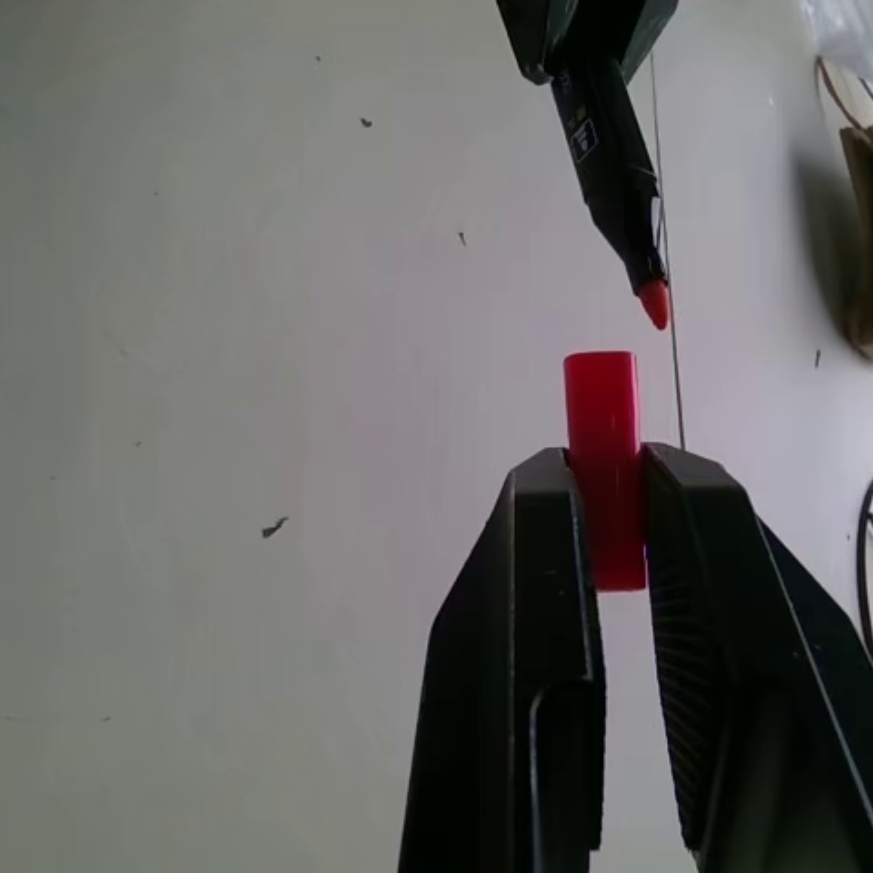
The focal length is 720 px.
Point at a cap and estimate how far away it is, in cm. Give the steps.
Pixel: (601, 408)
Endpoints: (599, 352), (614, 592)
Size in the image = sqrt((614 - 599)^2 + (592 - 352)^2) = 240 px
Actual size: about 3.4 cm
Distance = focal length * actual size / size in the image = 720 * 3.4 / 240 = 10.2 cm
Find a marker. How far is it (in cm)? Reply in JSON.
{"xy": [608, 155], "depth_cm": 12.2}
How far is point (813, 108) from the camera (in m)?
0.54
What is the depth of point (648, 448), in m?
0.10
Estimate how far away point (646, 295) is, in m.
0.11
